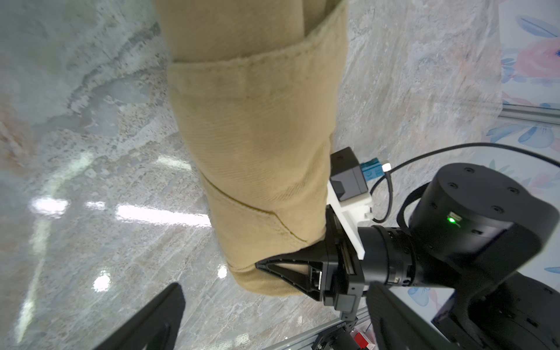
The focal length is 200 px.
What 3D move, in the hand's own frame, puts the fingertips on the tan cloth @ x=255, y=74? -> left 0.007 m, up 0.087 m, forward 0.010 m
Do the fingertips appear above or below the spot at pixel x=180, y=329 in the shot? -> above
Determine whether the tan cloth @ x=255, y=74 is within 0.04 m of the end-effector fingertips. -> no
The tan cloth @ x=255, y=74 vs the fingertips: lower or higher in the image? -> higher
